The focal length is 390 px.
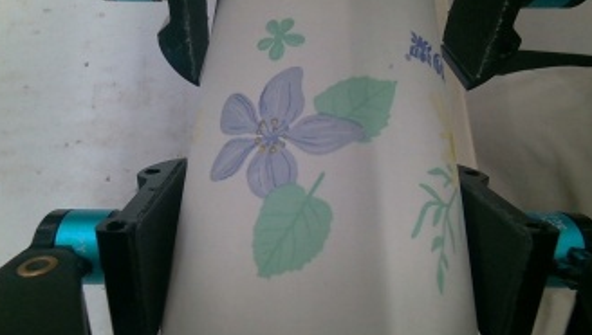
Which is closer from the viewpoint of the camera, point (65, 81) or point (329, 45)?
point (329, 45)

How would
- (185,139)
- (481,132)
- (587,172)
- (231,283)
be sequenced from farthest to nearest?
(481,132) → (587,172) → (185,139) → (231,283)

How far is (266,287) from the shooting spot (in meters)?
0.058

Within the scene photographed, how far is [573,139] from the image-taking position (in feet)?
1.236

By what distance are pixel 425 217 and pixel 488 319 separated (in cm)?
2.8

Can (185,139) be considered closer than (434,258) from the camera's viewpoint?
No

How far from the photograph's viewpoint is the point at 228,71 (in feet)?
0.230

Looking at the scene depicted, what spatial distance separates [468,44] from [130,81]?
17.4 centimetres

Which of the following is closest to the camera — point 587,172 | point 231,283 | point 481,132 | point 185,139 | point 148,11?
point 231,283

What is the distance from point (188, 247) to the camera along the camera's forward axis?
0.217ft

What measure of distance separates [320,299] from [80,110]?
0.201 m

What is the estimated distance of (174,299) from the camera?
6.6 cm

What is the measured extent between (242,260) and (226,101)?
0.089ft

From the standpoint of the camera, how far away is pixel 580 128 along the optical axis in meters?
0.378

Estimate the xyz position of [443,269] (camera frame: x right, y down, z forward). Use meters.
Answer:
(0.023, 0.016, 0.062)

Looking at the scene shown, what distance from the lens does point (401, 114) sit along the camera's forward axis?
0.063 metres

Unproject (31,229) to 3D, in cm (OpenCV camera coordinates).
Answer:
(-13.5, 3.2, 19.0)

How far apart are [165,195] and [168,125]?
0.141 metres

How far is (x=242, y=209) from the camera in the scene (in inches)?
2.36

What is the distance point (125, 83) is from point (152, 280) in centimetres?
17.4

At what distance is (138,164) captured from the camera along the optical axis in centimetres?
20.2

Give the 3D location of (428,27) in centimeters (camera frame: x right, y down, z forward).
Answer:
(2.5, -2.6, 7.6)
